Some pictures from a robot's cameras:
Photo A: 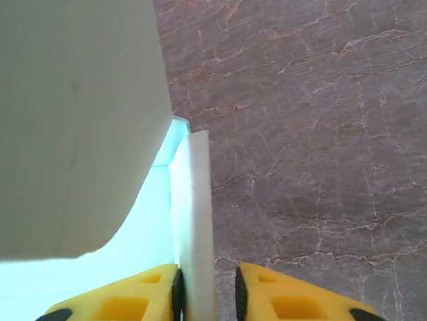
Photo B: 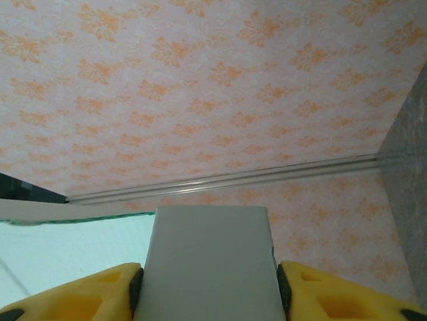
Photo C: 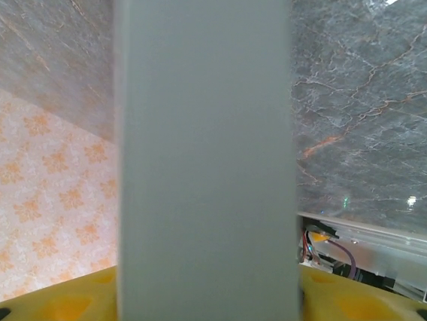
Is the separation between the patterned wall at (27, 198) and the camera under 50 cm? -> No
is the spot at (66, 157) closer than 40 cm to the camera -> No
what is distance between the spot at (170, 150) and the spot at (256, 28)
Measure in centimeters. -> About 3.2 cm, straight-line.
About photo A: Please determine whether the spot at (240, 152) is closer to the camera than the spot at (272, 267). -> No
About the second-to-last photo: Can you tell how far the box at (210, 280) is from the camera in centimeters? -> 8.4 cm from the camera.
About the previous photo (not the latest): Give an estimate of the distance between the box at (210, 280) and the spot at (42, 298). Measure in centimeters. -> About 4.3 cm.
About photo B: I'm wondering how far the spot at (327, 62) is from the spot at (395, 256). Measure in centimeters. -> Estimated: 51.4 cm.
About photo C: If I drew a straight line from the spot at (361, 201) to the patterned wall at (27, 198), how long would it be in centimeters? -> Close to 68.5 cm.
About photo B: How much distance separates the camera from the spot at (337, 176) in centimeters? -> Looks like 79.0 cm.
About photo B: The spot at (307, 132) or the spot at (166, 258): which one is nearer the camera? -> Looks like the spot at (166, 258).
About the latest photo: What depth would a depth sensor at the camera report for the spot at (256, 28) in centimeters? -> Its depth is about 6.3 cm.
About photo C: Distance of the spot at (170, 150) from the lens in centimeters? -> The spot at (170, 150) sits about 6.1 cm away.
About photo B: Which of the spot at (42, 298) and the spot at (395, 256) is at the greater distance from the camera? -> My answer is the spot at (395, 256).
